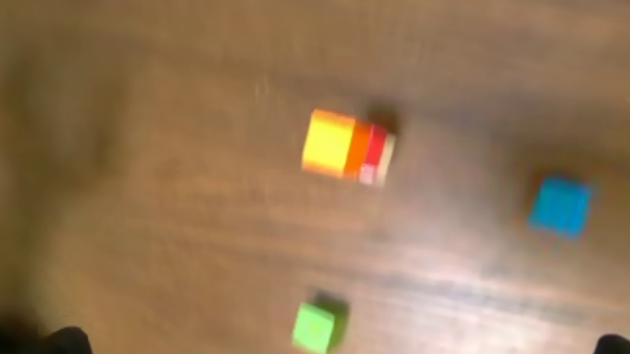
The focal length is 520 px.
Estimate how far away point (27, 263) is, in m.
0.472
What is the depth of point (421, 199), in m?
0.334
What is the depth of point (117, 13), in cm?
44.1
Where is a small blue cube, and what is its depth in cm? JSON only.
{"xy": [560, 205], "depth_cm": 27.9}
